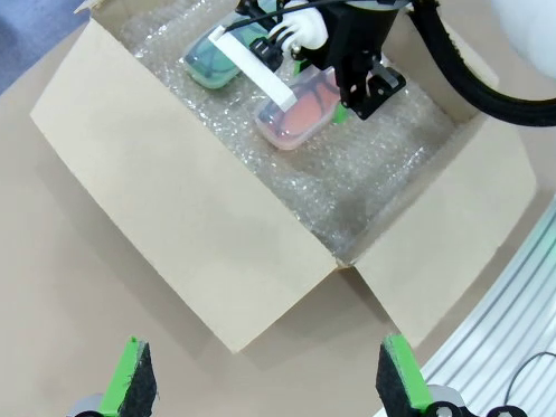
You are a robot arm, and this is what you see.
Operator: camera distance: the spot at pixel (x=328, y=161) less than the spot at pixel (x=538, y=411)? True or false?
Robot: True
Operator: How far does the spot at pixel (x=454, y=25) lie from the point of view of this shot in centimetres? Number only.
Robot: 51.1
Operator: Distance of the spot at pixel (x=143, y=115) relative to the spot at pixel (x=538, y=411) in centimetres? Number only.
Robot: 76.4
Operator: Which is further into the scene, the spot at pixel (x=143, y=115) or the spot at pixel (x=503, y=354)?
Robot: spot at pixel (x=503, y=354)
Operator: How far is the spot at pixel (x=191, y=102) from the spot at pixel (x=503, y=354) in centimetres? Number only.
Robot: 60.1
